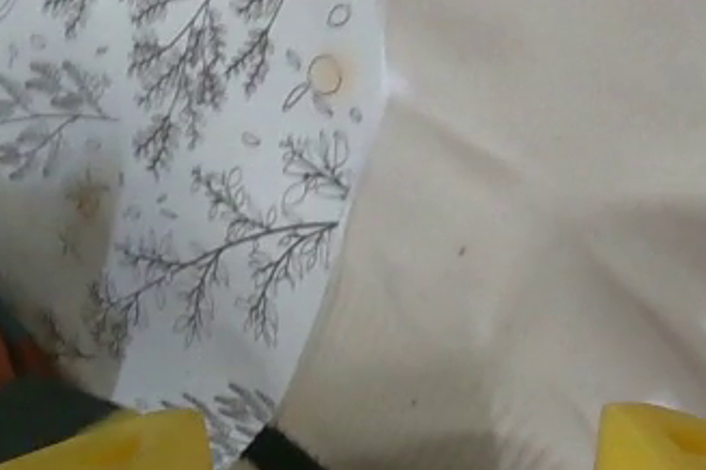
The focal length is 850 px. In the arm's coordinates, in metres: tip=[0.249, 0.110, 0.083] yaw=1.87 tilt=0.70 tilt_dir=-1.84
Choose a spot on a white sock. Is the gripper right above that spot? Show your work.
White sock: at (609, 210)
Where the gripper would land: (617, 299)
Gap right in the picture: about -0.001 m
Gap up in the picture: about 0.016 m
Picture right, in the arm's axes = (cos(yaw), sin(yaw)) = (cos(1.87), sin(1.87)) = (-0.295, 0.956)
Picture up, in the arm's axes = (-sin(yaw), cos(yaw)) = (-0.956, -0.295)
Move = gap right * picture right + gap up * picture up = -0.001 * (-0.295, 0.956) + 0.016 * (-0.956, -0.295) = (-0.015, -0.006) m
New position = tip + move = (0.249, 0.110) + (-0.015, -0.006) = (0.234, 0.104) m
Length of the move = sqrt((-0.015)^2 + (-0.006)^2) = 0.016 m
Lined up (within 0.02 m)? 0.016 < 0.02, so yes
